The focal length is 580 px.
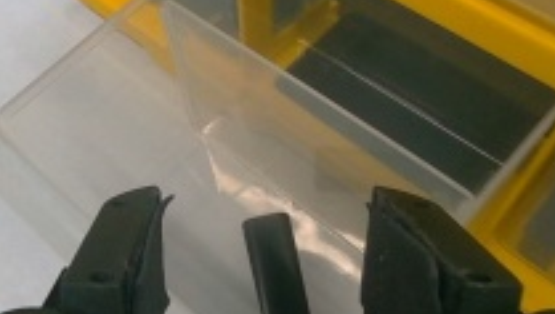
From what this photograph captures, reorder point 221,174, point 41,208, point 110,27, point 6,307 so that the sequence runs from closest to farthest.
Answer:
point 41,208
point 110,27
point 6,307
point 221,174

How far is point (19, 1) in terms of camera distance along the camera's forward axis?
0.333 metres

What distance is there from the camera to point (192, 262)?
24.4 centimetres

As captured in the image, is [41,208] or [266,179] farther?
[266,179]

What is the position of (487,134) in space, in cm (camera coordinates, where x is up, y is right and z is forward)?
(0.8, 8.3, 24.2)

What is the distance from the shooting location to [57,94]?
0.176 m

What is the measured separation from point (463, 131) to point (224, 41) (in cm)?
11.6

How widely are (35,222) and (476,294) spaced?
11.6 cm

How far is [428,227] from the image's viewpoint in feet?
0.306

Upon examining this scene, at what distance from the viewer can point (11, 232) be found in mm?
251

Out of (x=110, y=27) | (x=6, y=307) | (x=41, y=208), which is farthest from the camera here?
(x=6, y=307)

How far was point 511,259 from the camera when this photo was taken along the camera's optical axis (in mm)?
218

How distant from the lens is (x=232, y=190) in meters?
0.264

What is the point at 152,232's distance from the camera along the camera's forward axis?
91 millimetres

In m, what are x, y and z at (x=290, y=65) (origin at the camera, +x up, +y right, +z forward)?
(0.041, 0.005, 0.273)

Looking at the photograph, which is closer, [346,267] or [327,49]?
[346,267]

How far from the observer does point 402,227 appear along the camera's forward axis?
0.313 ft

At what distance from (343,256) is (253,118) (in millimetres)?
74

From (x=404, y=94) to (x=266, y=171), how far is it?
0.222 ft

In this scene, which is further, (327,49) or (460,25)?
(327,49)

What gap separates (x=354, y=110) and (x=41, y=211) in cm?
15.3

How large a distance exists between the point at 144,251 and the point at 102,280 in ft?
0.036

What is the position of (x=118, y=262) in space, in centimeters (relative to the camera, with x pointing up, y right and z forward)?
(-1.5, -2.2, 7.8)
